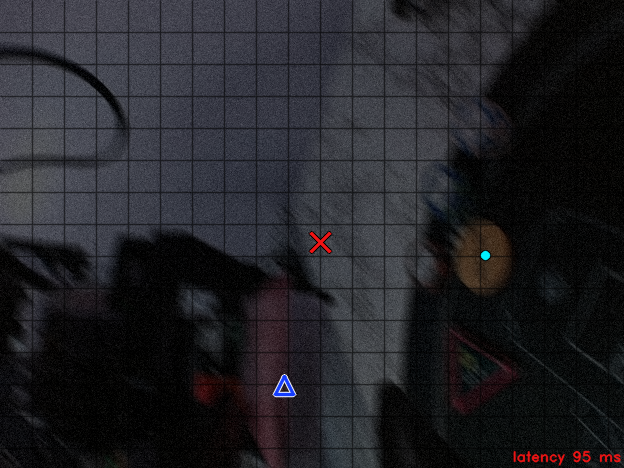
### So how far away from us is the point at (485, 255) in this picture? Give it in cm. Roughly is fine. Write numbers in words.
twenty-one centimetres

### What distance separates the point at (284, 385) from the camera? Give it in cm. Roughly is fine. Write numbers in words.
ten centimetres

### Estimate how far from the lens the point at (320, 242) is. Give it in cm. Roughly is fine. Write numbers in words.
fifty-one centimetres

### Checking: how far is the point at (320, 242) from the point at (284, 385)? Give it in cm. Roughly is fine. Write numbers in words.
forty-one centimetres

